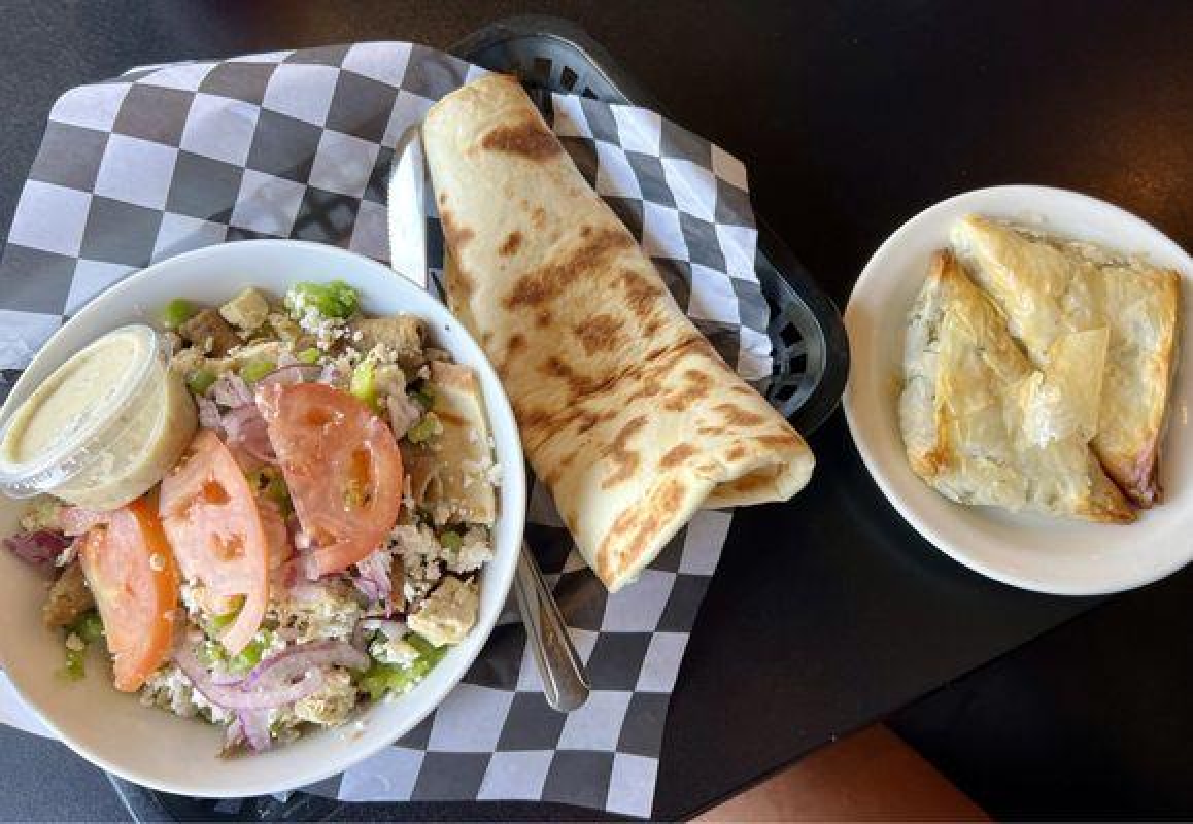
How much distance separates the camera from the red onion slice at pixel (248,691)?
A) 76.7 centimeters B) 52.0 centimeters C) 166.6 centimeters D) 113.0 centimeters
B) 52.0 centimeters
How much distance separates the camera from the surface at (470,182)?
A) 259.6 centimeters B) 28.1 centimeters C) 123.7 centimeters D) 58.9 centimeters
D) 58.9 centimeters
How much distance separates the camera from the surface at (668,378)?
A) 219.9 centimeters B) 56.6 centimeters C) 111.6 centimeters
B) 56.6 centimeters
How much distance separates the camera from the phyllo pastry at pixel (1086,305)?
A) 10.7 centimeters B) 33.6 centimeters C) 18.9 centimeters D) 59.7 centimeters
D) 59.7 centimeters
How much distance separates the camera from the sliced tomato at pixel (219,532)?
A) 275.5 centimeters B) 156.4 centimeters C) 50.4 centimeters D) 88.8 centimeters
C) 50.4 centimeters
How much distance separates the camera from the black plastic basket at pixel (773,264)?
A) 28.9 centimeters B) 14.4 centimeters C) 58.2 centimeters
C) 58.2 centimeters
